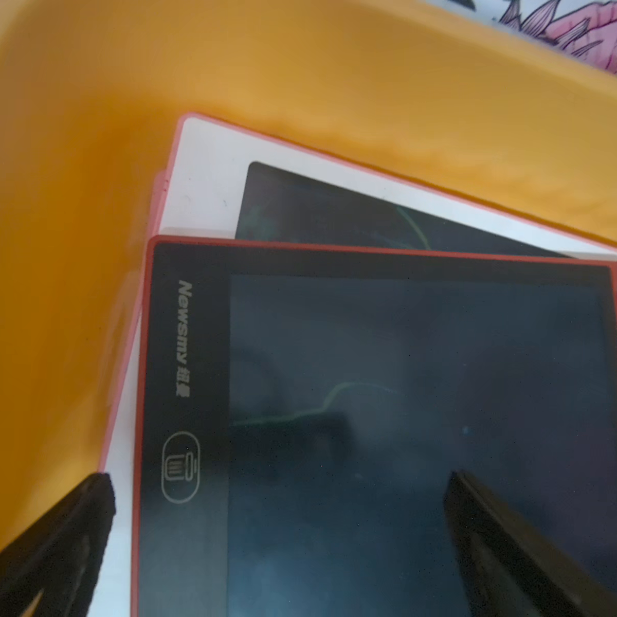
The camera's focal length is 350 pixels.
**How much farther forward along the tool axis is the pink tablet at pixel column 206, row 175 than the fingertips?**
About 7.6 centimeters along the axis.

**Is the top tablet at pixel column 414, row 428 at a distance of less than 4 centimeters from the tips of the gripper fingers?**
nope

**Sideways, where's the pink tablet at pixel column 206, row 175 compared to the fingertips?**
I'd say 2.9 centimeters left.

